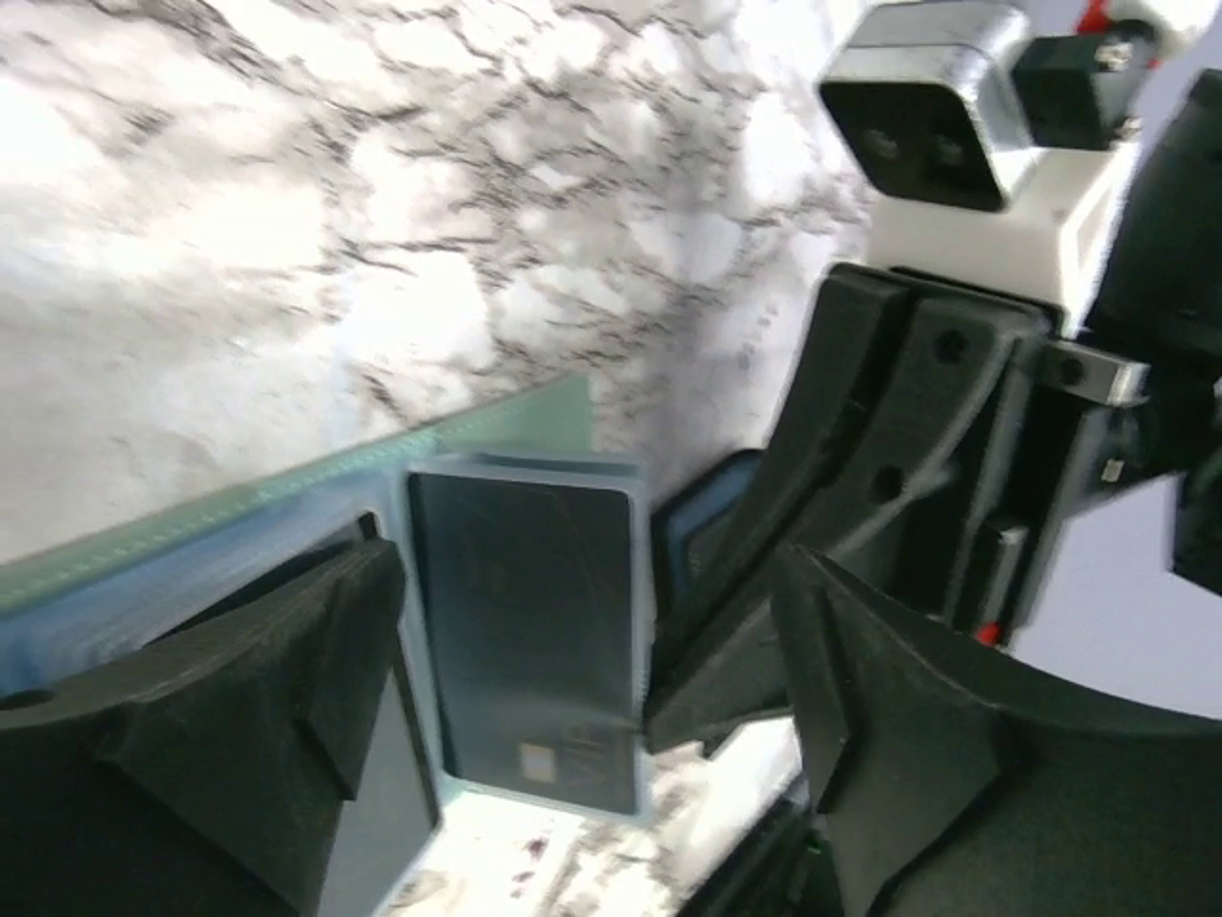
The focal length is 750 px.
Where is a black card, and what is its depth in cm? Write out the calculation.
Position in the image: (524, 562)
Opposite edges: (432, 648), (637, 640)
Span in pixels = √((637 − 432)² + (648 − 640)²) = 205 px
Physical span ≈ 4.8 cm
Distance from the camera = focal length × physical span ÷ span in pixels = 750 × 4.8 ÷ 205 = 17.6 cm
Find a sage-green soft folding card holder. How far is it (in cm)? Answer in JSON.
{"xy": [86, 602], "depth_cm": 11.4}
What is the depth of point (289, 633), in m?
0.097
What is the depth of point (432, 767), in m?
0.176
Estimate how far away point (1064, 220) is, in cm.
15.8
